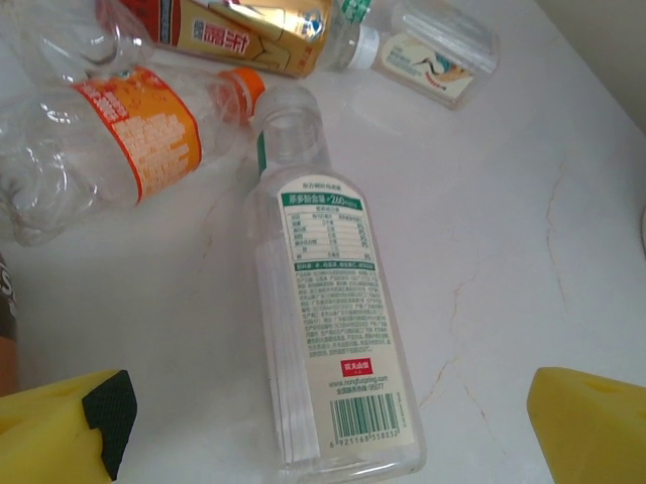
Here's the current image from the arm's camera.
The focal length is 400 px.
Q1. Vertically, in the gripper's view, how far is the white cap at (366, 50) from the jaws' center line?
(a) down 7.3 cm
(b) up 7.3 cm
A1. (b) up 7.3 cm

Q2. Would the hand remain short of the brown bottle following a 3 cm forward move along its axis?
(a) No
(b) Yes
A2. (b) Yes

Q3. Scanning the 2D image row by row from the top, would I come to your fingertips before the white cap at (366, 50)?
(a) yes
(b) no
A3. (b) no

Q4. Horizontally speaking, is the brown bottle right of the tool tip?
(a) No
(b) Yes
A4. (a) No

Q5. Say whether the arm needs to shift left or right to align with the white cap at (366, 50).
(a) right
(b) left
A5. (a) right

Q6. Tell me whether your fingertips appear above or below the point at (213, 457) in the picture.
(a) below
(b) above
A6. (b) above

